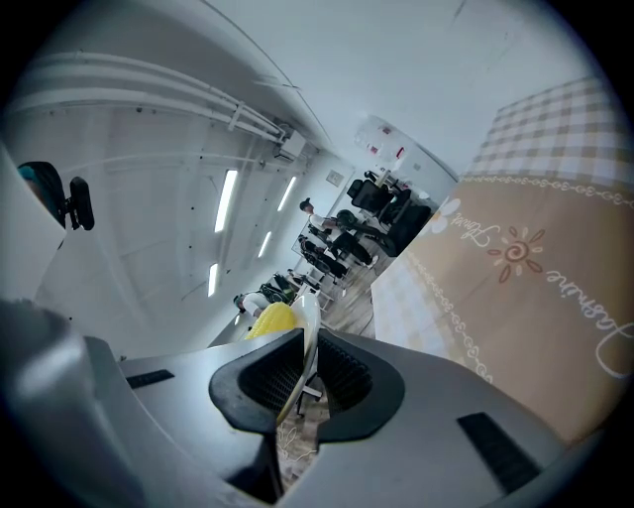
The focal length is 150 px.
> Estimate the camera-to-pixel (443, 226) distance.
0.35 meters
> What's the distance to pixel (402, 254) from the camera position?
0.49 meters
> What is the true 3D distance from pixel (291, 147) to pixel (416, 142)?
2.87 meters
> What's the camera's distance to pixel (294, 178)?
4.25 meters
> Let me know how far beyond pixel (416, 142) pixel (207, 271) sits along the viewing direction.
2.77 meters
